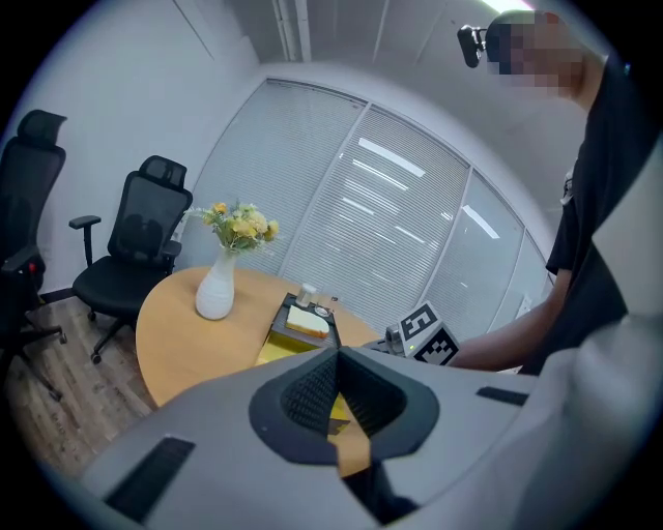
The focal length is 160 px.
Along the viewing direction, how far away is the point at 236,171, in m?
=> ~1.073 m
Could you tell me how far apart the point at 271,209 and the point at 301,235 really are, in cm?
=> ~31.7 cm
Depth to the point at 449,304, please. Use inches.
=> ~47.1 in
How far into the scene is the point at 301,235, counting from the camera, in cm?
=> ~114.2 cm
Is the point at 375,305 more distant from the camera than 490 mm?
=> yep
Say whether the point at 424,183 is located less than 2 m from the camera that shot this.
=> yep
